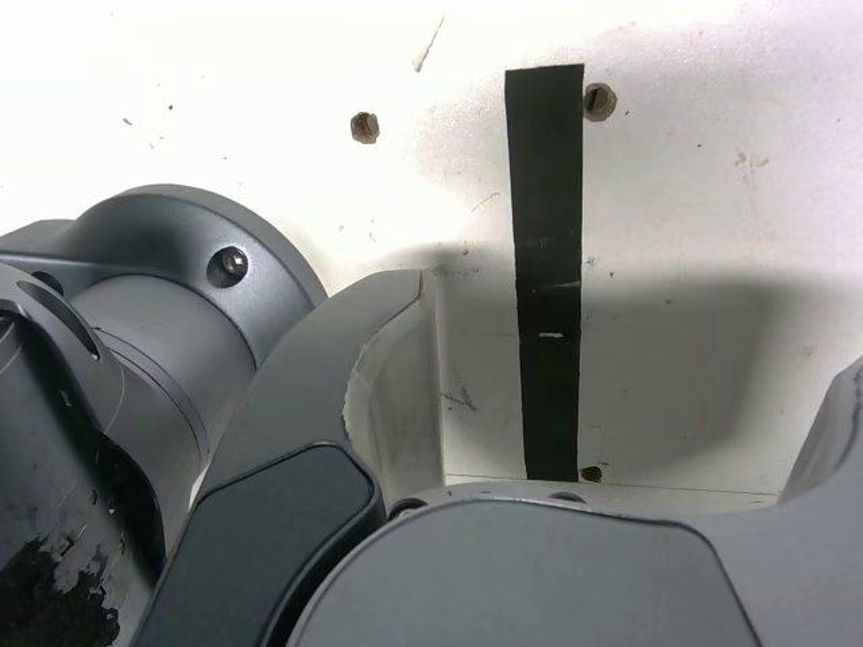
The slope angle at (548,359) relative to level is 0 degrees.
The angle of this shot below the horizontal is 57 degrees.
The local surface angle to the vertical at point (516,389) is 90 degrees.
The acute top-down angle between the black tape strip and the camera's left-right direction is 82 degrees.
